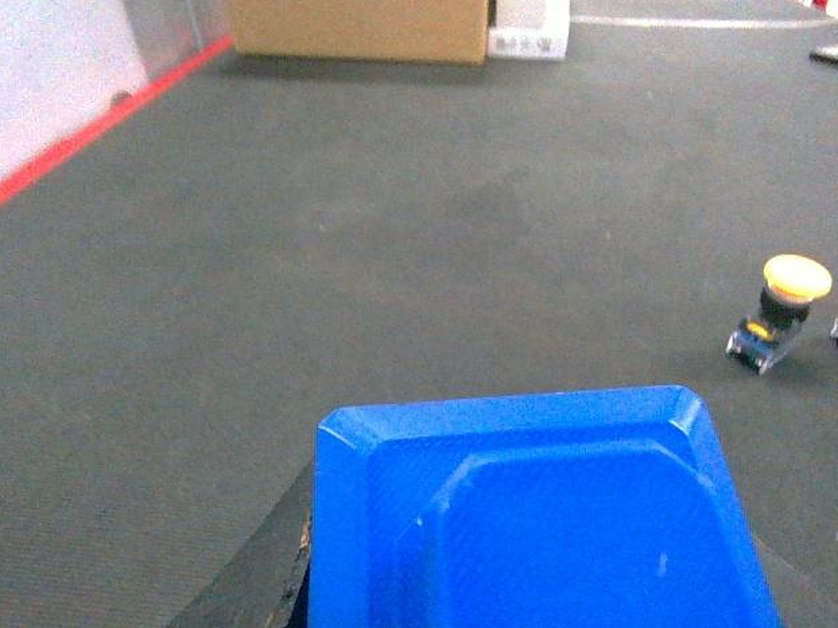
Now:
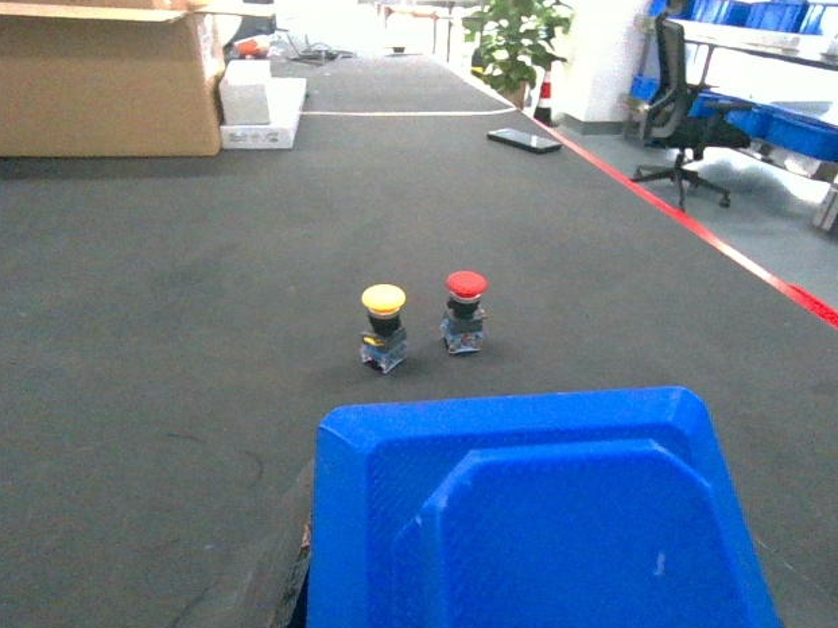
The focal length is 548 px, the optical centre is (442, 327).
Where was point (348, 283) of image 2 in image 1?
[675, 238]
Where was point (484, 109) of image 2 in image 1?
[794, 20]
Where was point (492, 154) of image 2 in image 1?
[823, 79]
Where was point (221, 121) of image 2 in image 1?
[490, 23]
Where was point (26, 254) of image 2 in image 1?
[314, 160]
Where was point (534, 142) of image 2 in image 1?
out of view
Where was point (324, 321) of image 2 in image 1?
[658, 285]
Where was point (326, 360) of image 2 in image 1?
[675, 340]
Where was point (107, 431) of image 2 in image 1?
[430, 388]
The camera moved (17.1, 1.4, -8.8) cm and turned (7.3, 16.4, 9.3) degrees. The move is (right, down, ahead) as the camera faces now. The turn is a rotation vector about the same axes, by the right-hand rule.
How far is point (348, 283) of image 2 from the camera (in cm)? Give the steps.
Same point in image 1: (675, 238)
Lens distortion: small
With the camera's turn undone = (675, 238) rotated by (-7.3, -16.4, -9.3) degrees = (494, 291)
Shift in x = 494 − 348 = 146 px
Pixels from centre = 494 − 442 = 52 px
Depth = (focal length × move right − pixels from centre × move ahead) ÷ shift = (548 × 17.1 − 52 × (-8.8)) ÷ 146 = (9370.8 − (-457.6)) ÷ 146 = 9828.4 ÷ 146 = 67.3 cm
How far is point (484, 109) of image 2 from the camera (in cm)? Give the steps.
Same point in image 1: (794, 20)
Lens distortion: small
With the camera's turn undone = (794, 20) rotated by (-7.3, -16.4, -9.3) degrees = (551, 102)
Shift in x = 551 − 484 = 67 px
Pixels from centre = 551 − 442 = 109 px
Depth = (focal length × move right − pixels from centre × move ahead) ÷ shift = (548 × 17.1 − 109 × (-8.8)) ÷ 67 = (9370.8 − (-959.2)) ÷ 67 = 10330 ÷ 67 = 154.2 cm
